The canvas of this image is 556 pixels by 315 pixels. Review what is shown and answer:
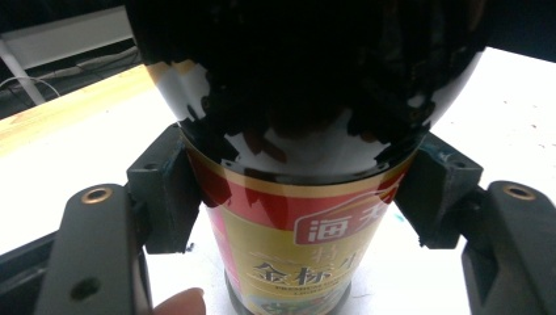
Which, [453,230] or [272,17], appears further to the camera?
[453,230]

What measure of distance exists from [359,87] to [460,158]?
5.3 centimetres

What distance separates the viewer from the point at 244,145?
61 mm

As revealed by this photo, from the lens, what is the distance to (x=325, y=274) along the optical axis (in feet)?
0.322

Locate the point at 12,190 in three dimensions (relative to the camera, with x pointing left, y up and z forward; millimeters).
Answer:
(187, -23, 199)

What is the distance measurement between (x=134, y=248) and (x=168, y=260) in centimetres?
16.9

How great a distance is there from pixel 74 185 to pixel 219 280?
139mm

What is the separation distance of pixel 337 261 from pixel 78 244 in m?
0.073

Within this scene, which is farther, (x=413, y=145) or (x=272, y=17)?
(x=413, y=145)

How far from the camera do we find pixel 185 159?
9.0 cm

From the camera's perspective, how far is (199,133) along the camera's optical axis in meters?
0.065

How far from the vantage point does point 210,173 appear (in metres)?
0.075

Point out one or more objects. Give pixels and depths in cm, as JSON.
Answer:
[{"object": "bottle", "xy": [295, 236], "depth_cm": 8.1}]

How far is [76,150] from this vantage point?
26.3 centimetres

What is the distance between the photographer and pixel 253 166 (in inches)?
2.57

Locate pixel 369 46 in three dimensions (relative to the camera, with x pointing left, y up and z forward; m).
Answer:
(-0.015, 0.018, 0.046)

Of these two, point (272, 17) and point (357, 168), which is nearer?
point (272, 17)

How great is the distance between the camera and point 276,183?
0.068 meters
